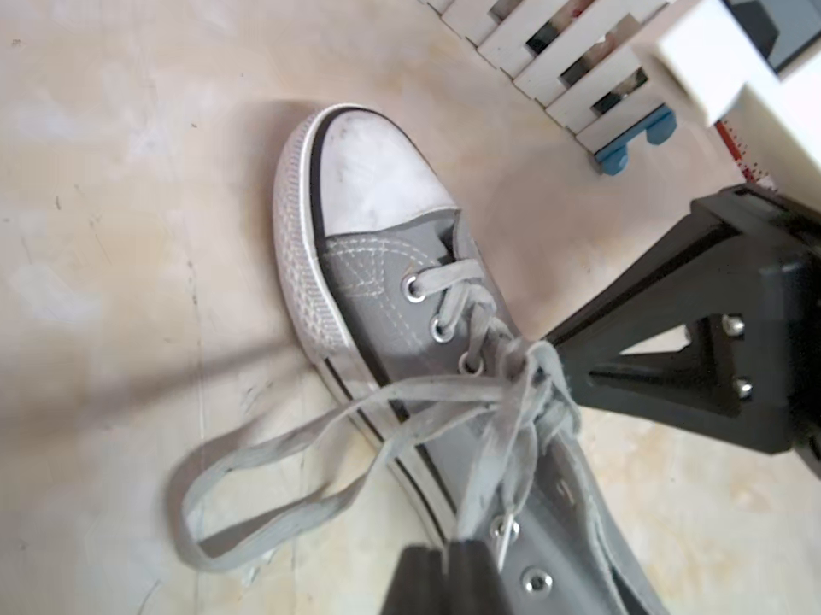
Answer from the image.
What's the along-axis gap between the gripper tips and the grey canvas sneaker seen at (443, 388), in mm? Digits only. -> 82
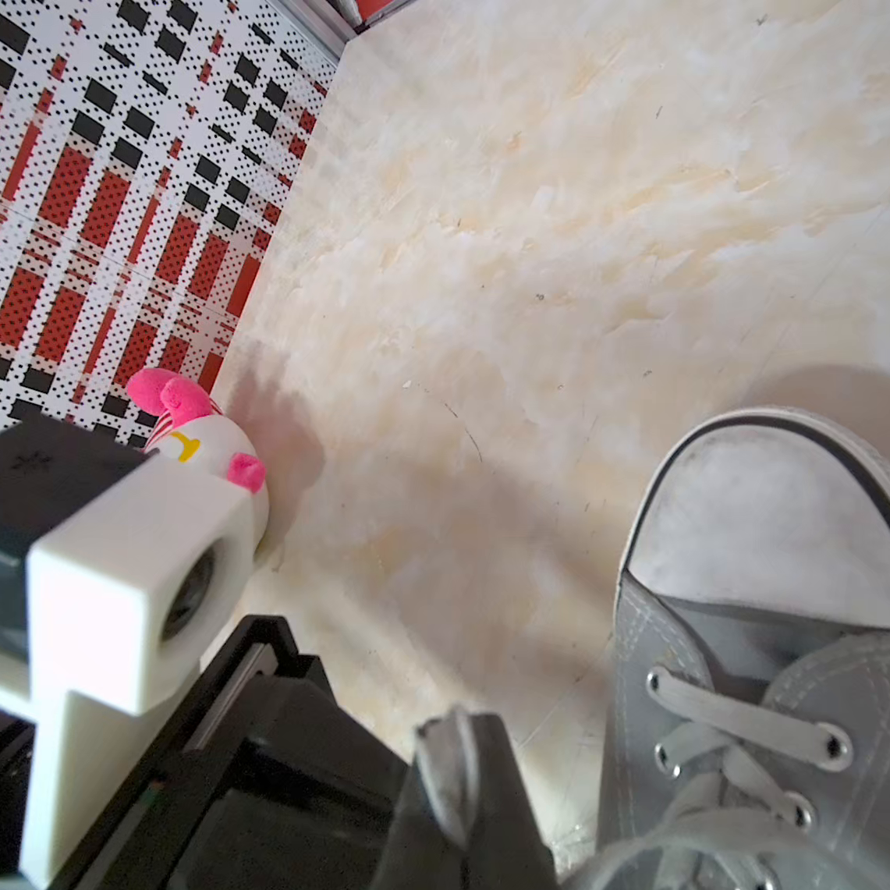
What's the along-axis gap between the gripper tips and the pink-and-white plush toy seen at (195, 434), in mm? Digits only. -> 270
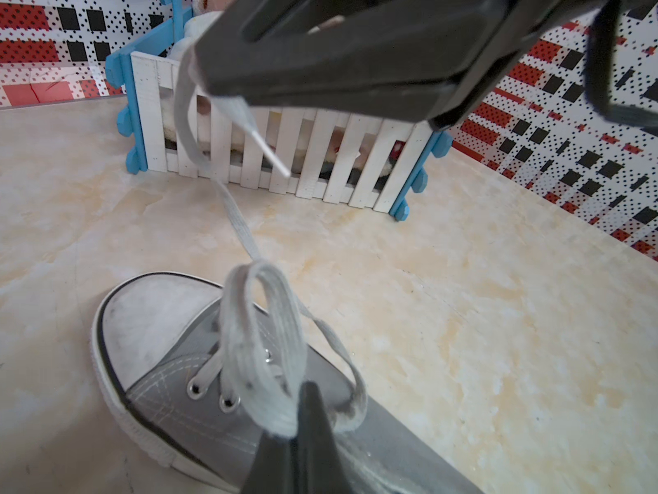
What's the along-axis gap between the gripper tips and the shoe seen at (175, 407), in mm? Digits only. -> 19
